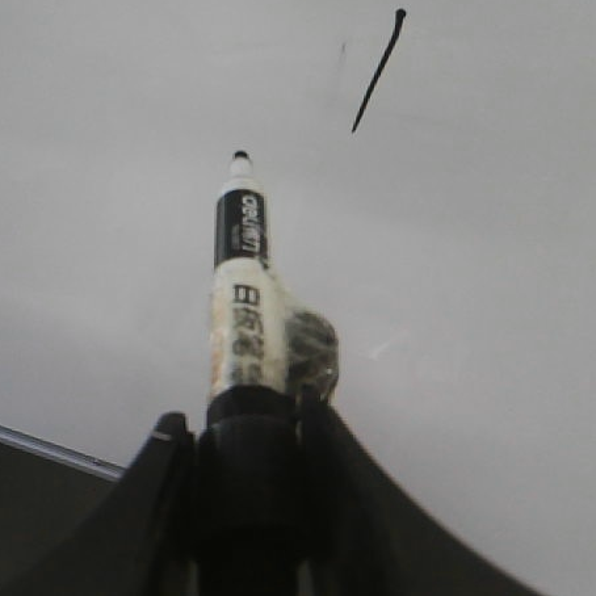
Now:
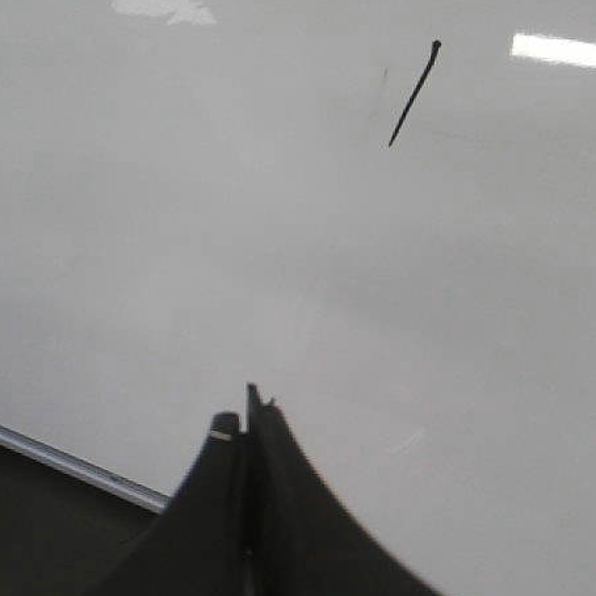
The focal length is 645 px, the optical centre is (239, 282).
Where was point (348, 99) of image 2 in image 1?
[303, 79]
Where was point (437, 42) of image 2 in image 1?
[401, 11]
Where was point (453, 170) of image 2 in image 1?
[424, 156]
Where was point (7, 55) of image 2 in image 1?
out of view
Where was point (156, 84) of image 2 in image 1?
[84, 66]
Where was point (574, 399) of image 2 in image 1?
[556, 382]
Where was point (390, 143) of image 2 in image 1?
[353, 129]
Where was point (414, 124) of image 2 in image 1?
[378, 106]
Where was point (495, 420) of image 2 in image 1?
[476, 403]
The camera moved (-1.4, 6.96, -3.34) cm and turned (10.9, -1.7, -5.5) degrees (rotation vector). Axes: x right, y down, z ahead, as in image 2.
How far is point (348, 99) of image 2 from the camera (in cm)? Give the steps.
Match in image 1: (303, 79)
Lens distortion: small
With the camera's turn undone = (303, 79) rotated by (-10.9, 1.7, 5.5) degrees = (332, 215)
Shift in y = 215 - 99 = 116 px
Pixels from centre = 215 - 282 = -67 px
Depth = (focal length * move down - pixels from centre * move ahead) / shift = (645 * 6.96 - (-67) * (-3.34)) / 116 = (4489.2 - 223.78) / 116 = 4265.42 / 116 = 36.8 cm
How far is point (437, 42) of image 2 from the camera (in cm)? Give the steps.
Match in image 1: (401, 11)
Lens distortion: small
With the camera's turn undone = (401, 11) rotated by (-10.9, 1.7, 5.5) degrees = (430, 161)
Shift in y = 161 - 42 = 119 px
Pixels from centre = 161 - 282 = -121 px
Depth = (focal length * move down - pixels from centre * move ahead) / shift = (645 * 6.96 - (-121) * (-3.34)) / 119 = (4489.2 - 404.14) / 119 = 4085.06 / 119 = 34.3 cm
